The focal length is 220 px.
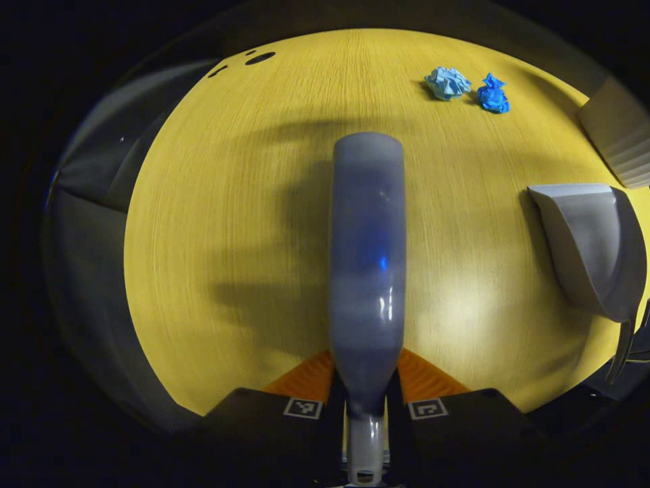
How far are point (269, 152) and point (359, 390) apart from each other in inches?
7.95

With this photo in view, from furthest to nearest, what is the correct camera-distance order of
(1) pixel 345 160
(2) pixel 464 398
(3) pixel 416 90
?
(3) pixel 416 90 > (1) pixel 345 160 > (2) pixel 464 398

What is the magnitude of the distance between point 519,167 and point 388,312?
18.9cm

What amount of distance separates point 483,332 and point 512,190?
138mm

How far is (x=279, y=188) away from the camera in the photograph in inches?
6.41

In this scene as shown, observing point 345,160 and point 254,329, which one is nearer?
point 345,160

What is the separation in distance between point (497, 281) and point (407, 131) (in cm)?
15.8

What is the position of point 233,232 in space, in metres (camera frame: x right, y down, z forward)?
(-0.075, -0.010, 0.165)

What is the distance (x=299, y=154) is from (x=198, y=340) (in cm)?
21.2

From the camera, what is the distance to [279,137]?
6.68 inches

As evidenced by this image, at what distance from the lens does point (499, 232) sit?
12.7 cm

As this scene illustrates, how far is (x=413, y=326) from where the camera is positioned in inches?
5.34

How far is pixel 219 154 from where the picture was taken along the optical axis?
182mm

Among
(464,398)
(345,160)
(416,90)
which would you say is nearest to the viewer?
(464,398)

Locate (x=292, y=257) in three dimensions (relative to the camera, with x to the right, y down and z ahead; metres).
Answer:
(-0.024, 0.010, 0.152)

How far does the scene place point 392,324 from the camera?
0.296 feet

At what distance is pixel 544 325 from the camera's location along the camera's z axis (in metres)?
0.105

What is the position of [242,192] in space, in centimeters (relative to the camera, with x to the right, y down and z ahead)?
(-7.1, -4.9, 17.0)

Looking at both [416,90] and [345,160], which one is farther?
[416,90]

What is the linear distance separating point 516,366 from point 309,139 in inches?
11.91

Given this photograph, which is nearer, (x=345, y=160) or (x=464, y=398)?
(x=464, y=398)

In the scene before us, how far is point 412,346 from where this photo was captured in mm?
134

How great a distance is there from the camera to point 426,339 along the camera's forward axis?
0.436 feet
